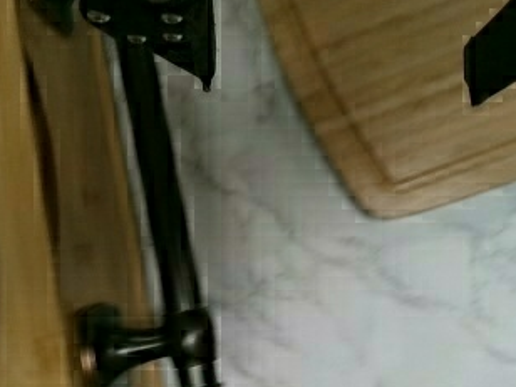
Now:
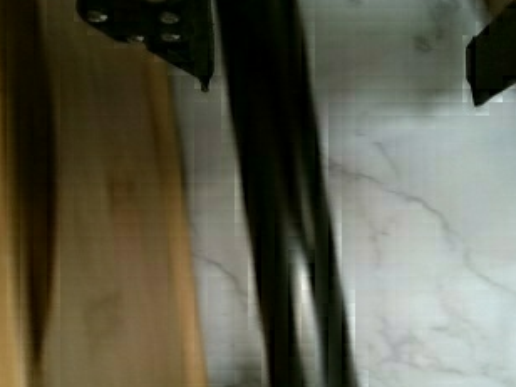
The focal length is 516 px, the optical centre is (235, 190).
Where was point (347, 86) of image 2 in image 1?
[225, 140]
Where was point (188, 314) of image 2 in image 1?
[136, 272]
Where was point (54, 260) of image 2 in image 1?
[59, 221]
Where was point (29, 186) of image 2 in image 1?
[49, 189]
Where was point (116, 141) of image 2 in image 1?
[90, 174]
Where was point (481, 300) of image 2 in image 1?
[301, 257]
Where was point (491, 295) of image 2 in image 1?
[306, 254]
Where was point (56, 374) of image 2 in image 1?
[61, 263]
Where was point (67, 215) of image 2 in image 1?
[65, 204]
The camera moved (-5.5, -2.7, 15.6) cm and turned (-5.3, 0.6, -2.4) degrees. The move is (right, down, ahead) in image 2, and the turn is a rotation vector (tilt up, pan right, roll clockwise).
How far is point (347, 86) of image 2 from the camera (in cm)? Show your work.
In image 1: (225, 140)
Lens distortion: small
Corrected for the turn = (225, 140) rotated by (5.3, -0.6, 2.4) degrees = (223, 91)
Parallax in x = 223 - 347 = -124 px
Pixels from centre = 223 - 235 = -12 px
Depth = (focal length * move right - pixels from centre * move ahead) / parallax = (516 * (-5.5) - (-12) * 15.6) / (-124) = (-2838 - (-187.2)) / (-124) = -2650.8 / (-124) = 21.4 cm
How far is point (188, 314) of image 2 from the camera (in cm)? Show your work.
In image 1: (136, 272)
Lens distortion: small
Corrected for the turn = (136, 272) rotated by (5.3, -0.6, 2.4) degrees = (129, 219)
Parallax in y = 219 - 314 = -95 px
Pixels from centre = 219 - 190 = 29 px
Depth = (focal length * move down - pixels from centre * move ahead) / parallax = (516 * (-2.7) - 29 * 15.6) / (-95) = (-1393.2 - 452.4) / (-95) = -1845.6 / (-95) = 19.4 cm
